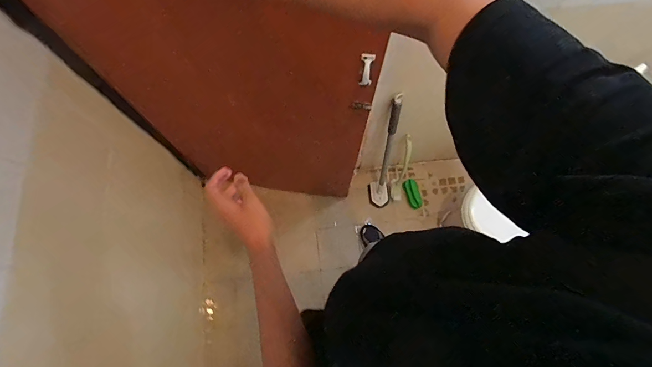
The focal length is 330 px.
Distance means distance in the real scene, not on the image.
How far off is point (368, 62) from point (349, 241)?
1218 millimetres

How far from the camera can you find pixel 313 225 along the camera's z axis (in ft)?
5.742

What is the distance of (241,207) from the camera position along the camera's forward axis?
54.9cm

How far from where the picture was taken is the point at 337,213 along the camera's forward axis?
1.767 metres

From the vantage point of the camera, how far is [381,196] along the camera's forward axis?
5.589ft

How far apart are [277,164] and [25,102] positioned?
982 mm

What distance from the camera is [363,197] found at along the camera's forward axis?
176.4 cm

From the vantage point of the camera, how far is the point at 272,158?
1.607 m

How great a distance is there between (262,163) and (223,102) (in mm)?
339

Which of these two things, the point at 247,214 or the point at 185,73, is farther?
the point at 185,73

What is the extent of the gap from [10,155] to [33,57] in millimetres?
230

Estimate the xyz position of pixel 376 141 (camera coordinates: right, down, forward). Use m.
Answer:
(0.263, -0.215, 1.715)

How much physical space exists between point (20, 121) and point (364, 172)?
1356mm

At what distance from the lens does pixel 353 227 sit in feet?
5.795

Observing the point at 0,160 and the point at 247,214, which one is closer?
the point at 247,214

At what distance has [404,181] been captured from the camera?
5.680ft

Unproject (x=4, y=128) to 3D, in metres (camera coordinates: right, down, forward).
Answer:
(-0.644, -0.108, 0.680)

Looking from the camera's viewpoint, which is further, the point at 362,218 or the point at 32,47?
the point at 362,218

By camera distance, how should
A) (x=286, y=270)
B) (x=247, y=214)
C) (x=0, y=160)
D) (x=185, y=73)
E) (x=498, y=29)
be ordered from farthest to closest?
(x=286, y=270) > (x=185, y=73) > (x=0, y=160) > (x=247, y=214) > (x=498, y=29)

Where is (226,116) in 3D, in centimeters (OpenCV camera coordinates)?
(-43.9, -29.4, 149.1)

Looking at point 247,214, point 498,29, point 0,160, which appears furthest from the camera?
point 0,160

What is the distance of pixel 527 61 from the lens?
0.278m

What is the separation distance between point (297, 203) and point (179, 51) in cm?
85.7
